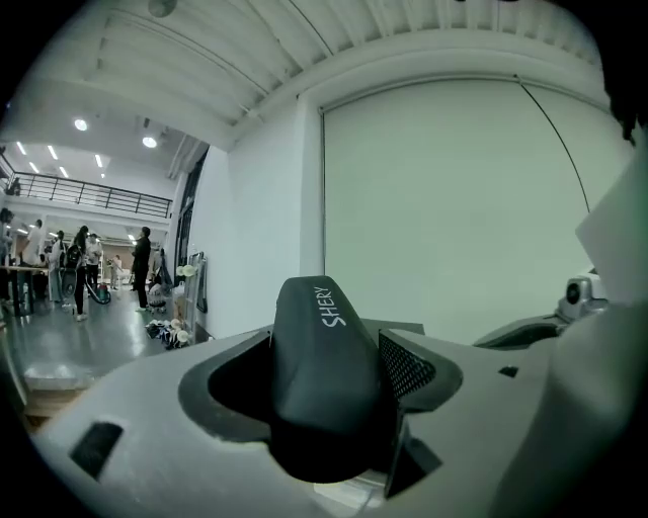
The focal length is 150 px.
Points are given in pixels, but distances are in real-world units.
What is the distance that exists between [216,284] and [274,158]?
1327mm

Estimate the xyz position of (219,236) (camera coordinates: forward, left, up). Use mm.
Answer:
(1370, 1078, 218)

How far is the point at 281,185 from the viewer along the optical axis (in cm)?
91.3

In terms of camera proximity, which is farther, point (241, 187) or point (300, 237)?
point (241, 187)

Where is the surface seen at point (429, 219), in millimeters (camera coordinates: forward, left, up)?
(673, -529, 195)

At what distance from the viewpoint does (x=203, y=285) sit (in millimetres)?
1528

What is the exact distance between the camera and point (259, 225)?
100.5cm

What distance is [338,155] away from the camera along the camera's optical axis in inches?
37.56

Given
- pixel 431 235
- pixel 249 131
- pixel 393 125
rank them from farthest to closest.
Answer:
pixel 249 131 → pixel 393 125 → pixel 431 235

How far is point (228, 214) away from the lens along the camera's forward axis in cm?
129.5

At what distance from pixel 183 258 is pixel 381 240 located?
4.85m

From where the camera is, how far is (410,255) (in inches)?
28.05

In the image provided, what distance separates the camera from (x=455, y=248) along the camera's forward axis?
1.991 feet

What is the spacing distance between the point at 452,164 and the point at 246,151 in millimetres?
1706

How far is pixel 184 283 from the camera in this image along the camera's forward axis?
5.576 feet

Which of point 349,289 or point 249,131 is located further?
point 249,131

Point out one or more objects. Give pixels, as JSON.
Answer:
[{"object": "dark case", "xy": [322, 369]}]

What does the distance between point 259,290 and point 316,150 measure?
1062 millimetres
